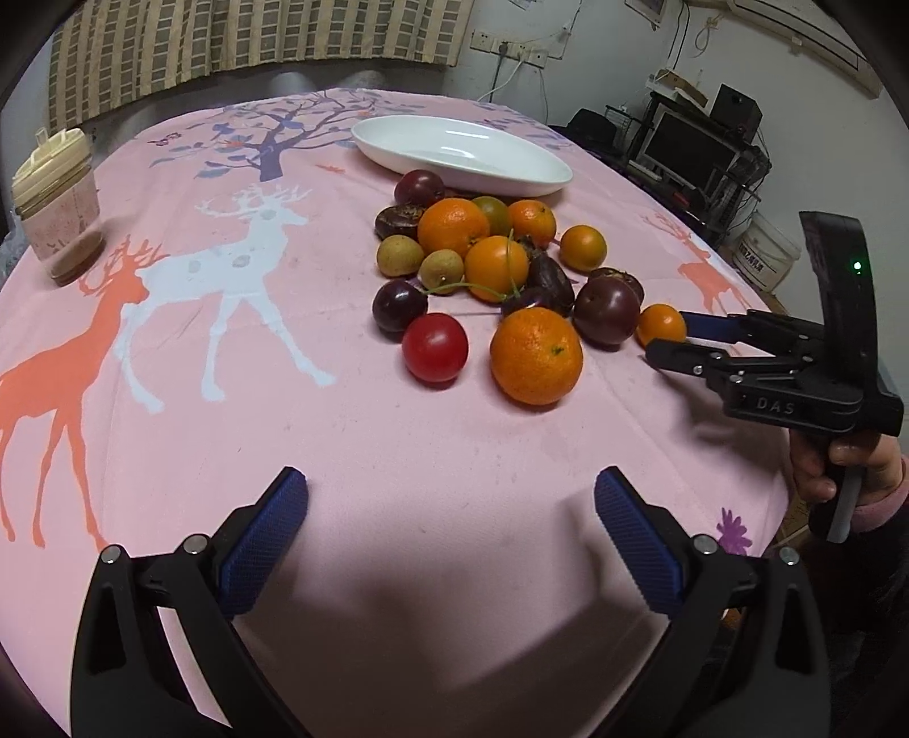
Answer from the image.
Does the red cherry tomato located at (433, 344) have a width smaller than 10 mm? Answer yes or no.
no

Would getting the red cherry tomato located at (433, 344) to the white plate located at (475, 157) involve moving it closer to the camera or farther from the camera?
farther

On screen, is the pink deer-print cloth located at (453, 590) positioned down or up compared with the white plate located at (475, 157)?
down

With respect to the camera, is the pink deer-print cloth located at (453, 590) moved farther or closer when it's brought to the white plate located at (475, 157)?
farther

